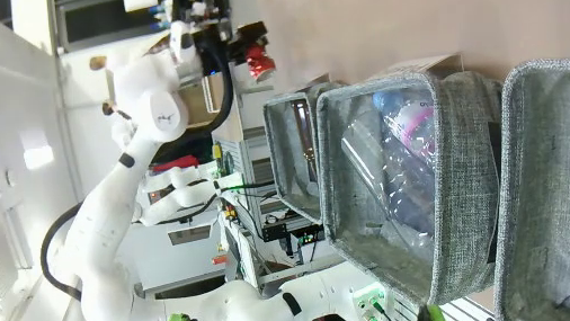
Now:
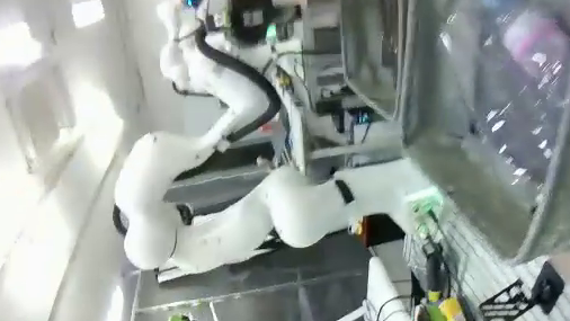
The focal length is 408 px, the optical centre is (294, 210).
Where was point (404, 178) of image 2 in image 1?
[349, 278]
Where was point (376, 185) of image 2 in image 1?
[324, 288]
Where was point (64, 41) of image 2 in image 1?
[18, 182]
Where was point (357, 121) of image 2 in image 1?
[303, 241]
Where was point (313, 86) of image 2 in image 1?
[258, 214]
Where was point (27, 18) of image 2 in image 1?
out of view
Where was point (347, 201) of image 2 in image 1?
[299, 311]
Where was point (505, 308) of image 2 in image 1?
out of view
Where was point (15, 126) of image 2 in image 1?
out of view
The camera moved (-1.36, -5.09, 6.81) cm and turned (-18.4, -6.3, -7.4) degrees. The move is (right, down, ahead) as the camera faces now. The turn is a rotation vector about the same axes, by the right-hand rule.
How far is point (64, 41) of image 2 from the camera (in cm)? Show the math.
Match in image 1: (18, 182)
Lens distortion: too large to triangulate
Depth ≈ 294.4 cm
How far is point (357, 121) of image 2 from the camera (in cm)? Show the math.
Match in image 1: (303, 241)
Lens distortion: small
With the camera's turn undone = (303, 241) rotated by (18.4, 6.3, 7.4) degrees = (354, 112)
Disparity in y = 112 − 121 = -9 px, too small to triangulate
Depth ≈ 228.9 cm
